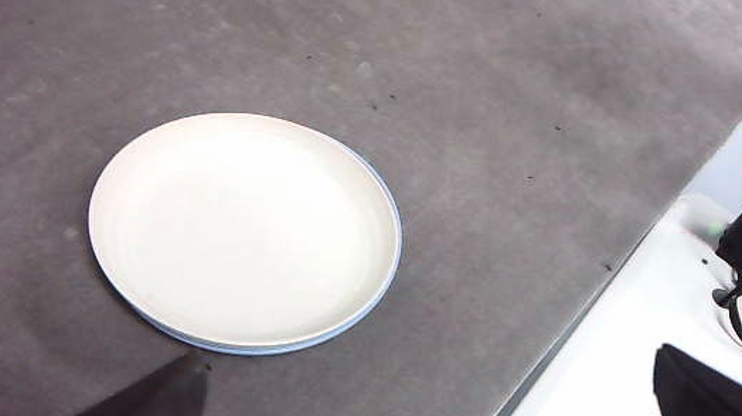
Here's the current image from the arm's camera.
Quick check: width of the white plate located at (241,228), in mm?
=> That'd be about 211 mm.
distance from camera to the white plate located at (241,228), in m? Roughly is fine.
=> 0.47 m.
